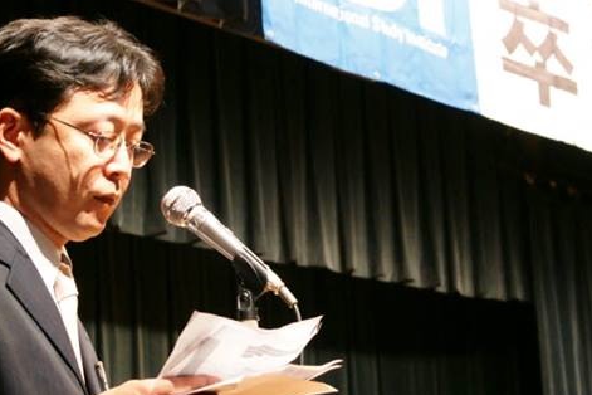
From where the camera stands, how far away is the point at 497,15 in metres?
3.92

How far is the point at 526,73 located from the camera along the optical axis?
3.96 m

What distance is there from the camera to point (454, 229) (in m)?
5.45

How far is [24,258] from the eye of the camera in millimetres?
1616

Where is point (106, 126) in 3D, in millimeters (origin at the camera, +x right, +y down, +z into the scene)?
(-228, -85, 1725)

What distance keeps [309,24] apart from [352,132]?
68.5 inches

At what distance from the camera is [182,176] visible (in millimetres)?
4461

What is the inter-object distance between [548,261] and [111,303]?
6.50ft

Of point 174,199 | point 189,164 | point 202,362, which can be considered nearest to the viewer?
point 202,362

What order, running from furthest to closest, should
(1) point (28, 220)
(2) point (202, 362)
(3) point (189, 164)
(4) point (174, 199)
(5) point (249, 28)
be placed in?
(3) point (189, 164) → (5) point (249, 28) → (4) point (174, 199) → (1) point (28, 220) → (2) point (202, 362)

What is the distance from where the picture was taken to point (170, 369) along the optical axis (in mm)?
1430

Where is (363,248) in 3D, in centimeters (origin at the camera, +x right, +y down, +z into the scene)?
(24, 18, 503)

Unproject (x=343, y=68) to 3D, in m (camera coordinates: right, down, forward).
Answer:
(0.12, -0.32, 3.51)

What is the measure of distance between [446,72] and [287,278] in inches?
74.3

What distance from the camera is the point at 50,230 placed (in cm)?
170

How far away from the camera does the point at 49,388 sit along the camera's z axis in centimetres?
155

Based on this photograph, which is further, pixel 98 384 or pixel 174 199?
pixel 174 199

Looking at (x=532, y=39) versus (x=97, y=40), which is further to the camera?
(x=532, y=39)

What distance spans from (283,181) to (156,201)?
63 cm

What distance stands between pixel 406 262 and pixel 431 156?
503 millimetres

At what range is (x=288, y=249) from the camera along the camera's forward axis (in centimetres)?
476

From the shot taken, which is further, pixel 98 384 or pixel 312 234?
pixel 312 234

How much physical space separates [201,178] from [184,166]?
67 mm
